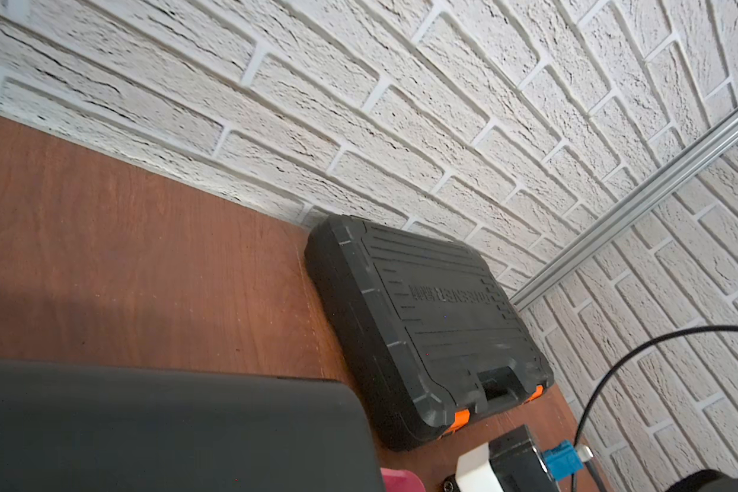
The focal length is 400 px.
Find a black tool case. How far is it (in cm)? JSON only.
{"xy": [447, 361], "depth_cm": 45.8}
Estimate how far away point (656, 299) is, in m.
0.78
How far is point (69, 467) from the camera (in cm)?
11.0
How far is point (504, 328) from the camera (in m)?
0.62
